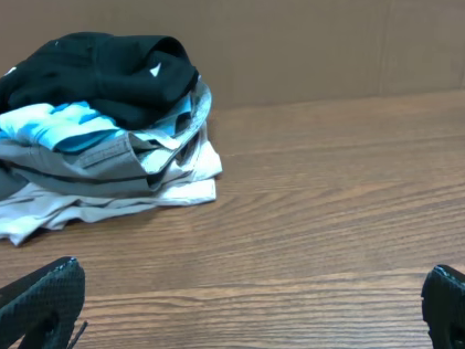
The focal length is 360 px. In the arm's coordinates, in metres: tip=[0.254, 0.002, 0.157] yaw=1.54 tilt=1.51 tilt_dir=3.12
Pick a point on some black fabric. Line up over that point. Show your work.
Black fabric: pixel (90, 66)
Spot straight below the gripper: below the picture
Gap right in the picture ≈ -0.194 m
Gap up in the picture ≈ 0.336 m
Picture right, in the arm's axes = (cos(yaw), sin(yaw)) = (cos(1.54), sin(1.54)) = (0.031, 1.000)
Picture up, in the arm's axes = (-sin(yaw), cos(yaw)) = (-1.000, 0.031)
Move = gap right · picture right + gap up · picture up = -0.194 · (0.031, 1.000) + 0.336 · (-1.000, 0.031) = (-0.342, -0.184) m
Goal = tip + move = (0.254, 0.002) + (-0.342, -0.184) = (-0.088, -0.182) m
Distance to move = √((-0.342)² + (-0.184)²) = 0.388 m
Lined up before moving (within 0.02 m)? 0.388 ≥ 0.02, so no
